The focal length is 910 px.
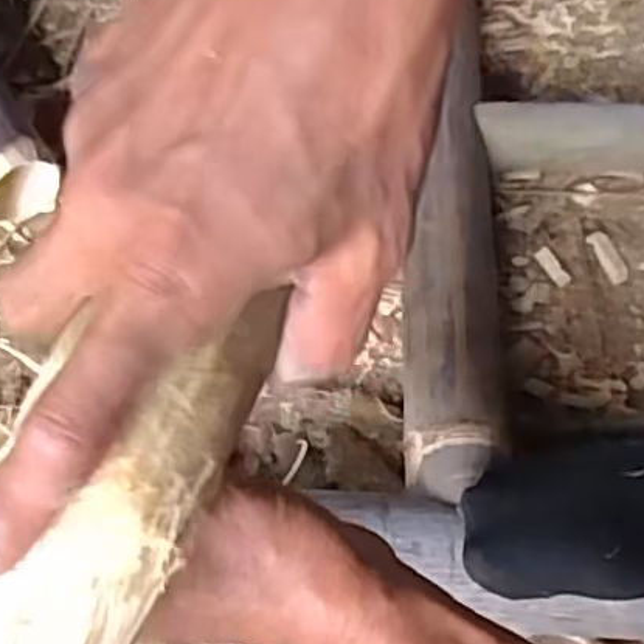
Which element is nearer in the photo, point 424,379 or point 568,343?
point 424,379

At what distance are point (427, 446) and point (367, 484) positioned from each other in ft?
0.186

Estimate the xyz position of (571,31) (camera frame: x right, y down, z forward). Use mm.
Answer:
(190, -221, 766)

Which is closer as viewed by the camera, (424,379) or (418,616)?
(418,616)

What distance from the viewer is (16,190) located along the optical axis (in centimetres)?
61.5

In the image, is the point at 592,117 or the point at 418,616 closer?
the point at 418,616

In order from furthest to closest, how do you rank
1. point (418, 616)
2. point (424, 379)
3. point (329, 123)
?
point (424, 379)
point (418, 616)
point (329, 123)

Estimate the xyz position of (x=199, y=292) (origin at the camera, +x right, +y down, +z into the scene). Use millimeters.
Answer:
(-29, -7, 216)

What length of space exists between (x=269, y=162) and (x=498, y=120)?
18.15 inches

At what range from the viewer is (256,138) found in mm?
209

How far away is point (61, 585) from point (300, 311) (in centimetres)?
9.8

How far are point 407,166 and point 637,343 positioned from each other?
0.444 metres

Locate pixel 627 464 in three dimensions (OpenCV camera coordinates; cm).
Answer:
(15.5, 7.5, 48.0)

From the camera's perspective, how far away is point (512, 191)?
2.241 feet

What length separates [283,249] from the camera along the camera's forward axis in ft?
0.711

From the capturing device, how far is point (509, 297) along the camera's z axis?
2.102 feet

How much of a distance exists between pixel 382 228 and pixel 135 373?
7.0cm

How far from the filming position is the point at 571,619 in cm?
47.6

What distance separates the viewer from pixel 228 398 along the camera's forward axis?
0.810ft

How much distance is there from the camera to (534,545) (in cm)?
44.3

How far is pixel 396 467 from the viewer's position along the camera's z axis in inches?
22.16

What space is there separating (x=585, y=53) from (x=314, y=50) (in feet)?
1.986

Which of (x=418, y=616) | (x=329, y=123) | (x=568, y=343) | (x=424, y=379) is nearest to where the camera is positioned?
(x=329, y=123)
